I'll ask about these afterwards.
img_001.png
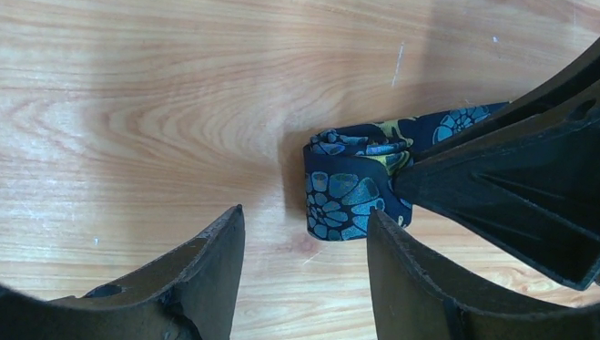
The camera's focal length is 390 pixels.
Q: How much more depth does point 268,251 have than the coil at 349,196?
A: Approx. 2.7 cm.
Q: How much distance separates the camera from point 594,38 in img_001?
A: Approx. 26.3 cm.
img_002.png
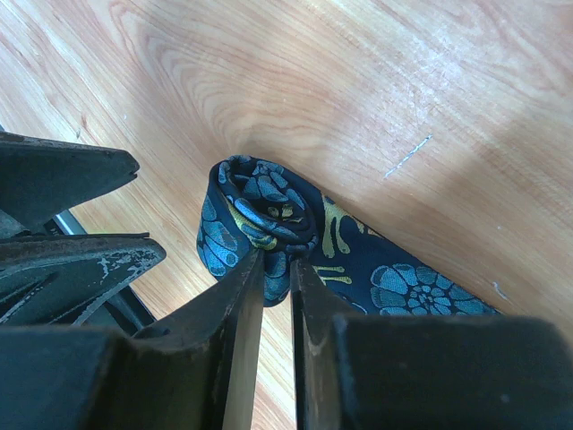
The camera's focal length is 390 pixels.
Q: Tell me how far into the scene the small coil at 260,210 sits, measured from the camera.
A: Approx. 14.6 cm.
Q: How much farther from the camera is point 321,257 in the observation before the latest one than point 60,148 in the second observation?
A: 5.4 cm.
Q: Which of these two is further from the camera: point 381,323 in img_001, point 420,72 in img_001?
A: Point 420,72 in img_001.
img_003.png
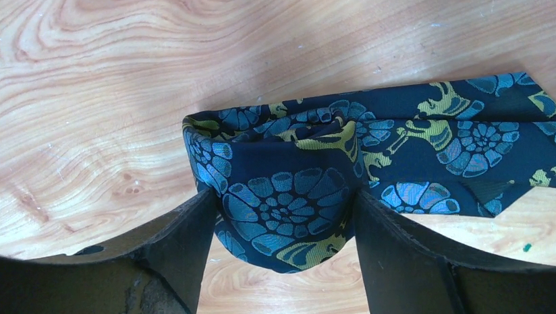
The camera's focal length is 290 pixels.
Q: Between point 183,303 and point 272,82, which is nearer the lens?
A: Point 183,303.
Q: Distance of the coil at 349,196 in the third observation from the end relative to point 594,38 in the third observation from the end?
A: Approx. 22.9 cm.
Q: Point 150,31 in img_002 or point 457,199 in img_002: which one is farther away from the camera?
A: Point 150,31 in img_002.
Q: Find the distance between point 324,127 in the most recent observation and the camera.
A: Approx. 12.8 cm.
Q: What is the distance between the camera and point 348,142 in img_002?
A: Approx. 14.5 cm.
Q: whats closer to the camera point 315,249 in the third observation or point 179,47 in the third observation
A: Point 315,249 in the third observation.
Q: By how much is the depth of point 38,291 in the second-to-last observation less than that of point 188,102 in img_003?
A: 4.7 cm.
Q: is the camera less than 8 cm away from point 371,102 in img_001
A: No.
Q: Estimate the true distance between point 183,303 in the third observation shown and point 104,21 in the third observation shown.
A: Approx. 15.2 cm.
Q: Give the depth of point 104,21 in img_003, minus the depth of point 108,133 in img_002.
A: -7.4 cm.
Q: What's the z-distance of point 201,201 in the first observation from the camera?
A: Approx. 17.7 cm.
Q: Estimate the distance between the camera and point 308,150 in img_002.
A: Approx. 15.7 cm.
